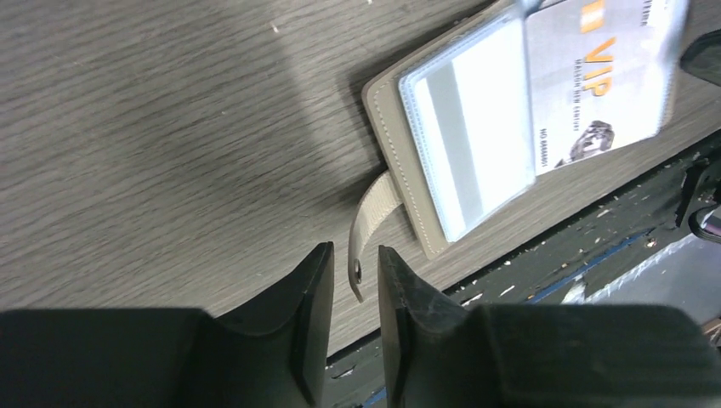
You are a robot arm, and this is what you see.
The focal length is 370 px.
depth from camera for the spot at pixel 354,76
Roughly is fine.
14 centimeters
So how far away from us is the spot at pixel 556,230 in this picture? Roughly is fine.
26 centimeters
Tell me which of the spot at pixel 276,296 and the spot at pixel 88,182 is more distant from the lens.
the spot at pixel 88,182
